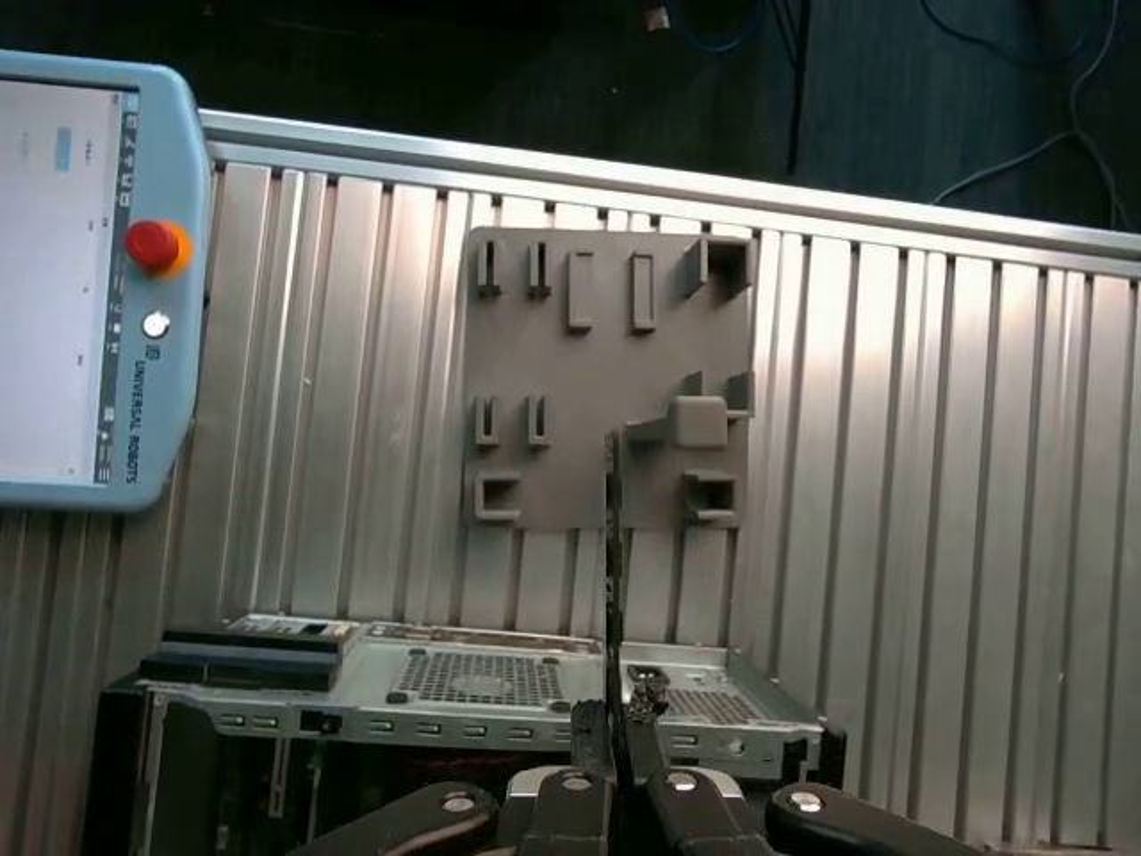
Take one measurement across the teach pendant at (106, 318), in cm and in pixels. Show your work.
Physical size ≈ 29.1 cm
Opposite edges: (106, 61), (106, 509)
Apparent size = 509 − 61 = 448 px
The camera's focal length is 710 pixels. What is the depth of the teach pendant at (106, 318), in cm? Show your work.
Distance from the camera = focal length × physical size ÷ apparent size = 710 × 29.1 ÷ 448 = 46.1 cm
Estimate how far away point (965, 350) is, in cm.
55.0
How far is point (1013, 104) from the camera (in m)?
1.464
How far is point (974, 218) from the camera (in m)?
0.555
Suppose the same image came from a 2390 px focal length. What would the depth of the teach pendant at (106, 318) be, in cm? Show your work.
Distance from the camera = focal length × physical size ÷ apparent size = 2390 × 29.1 ÷ 448 = 155.2 cm
